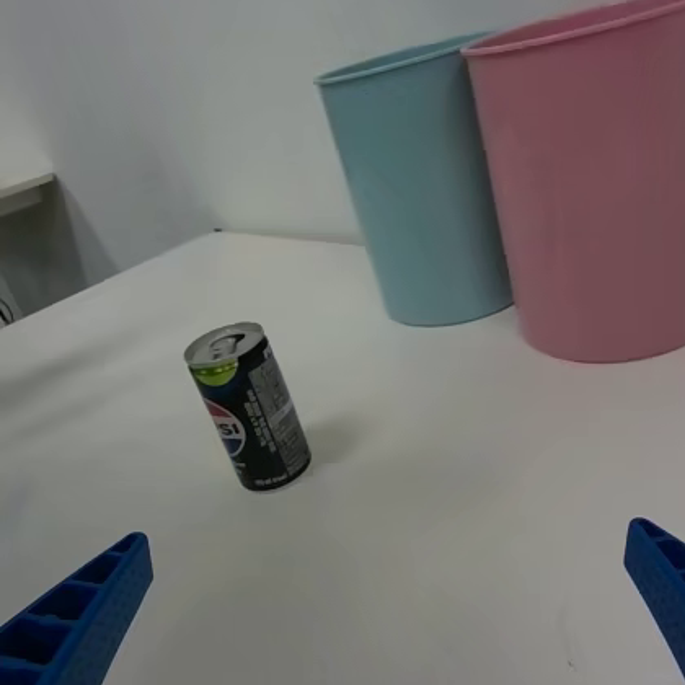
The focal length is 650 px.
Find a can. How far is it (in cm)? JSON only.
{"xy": [248, 408], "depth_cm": 39.6}
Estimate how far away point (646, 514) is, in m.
0.331
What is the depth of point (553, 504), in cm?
35.4
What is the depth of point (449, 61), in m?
0.471
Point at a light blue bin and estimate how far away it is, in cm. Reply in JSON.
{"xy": [421, 180], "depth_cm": 51.2}
